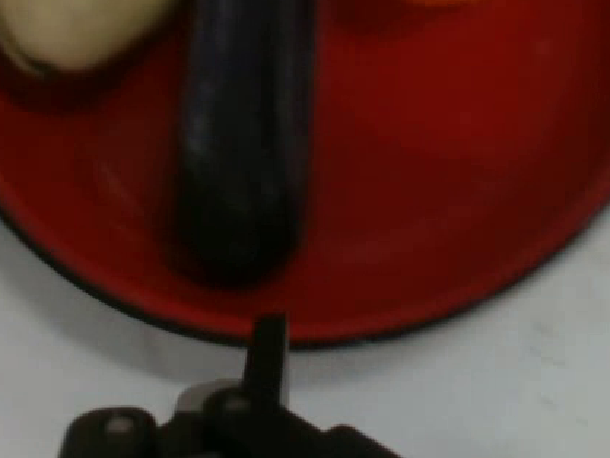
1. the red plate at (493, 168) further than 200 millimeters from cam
yes
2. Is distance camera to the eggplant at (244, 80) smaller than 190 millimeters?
no
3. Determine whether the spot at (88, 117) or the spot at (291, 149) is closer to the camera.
the spot at (291, 149)
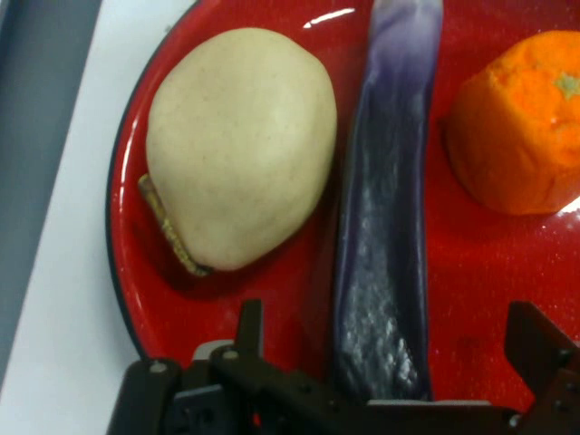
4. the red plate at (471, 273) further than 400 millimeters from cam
no
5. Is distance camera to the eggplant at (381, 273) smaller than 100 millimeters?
no
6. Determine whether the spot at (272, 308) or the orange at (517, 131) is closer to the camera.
the orange at (517, 131)
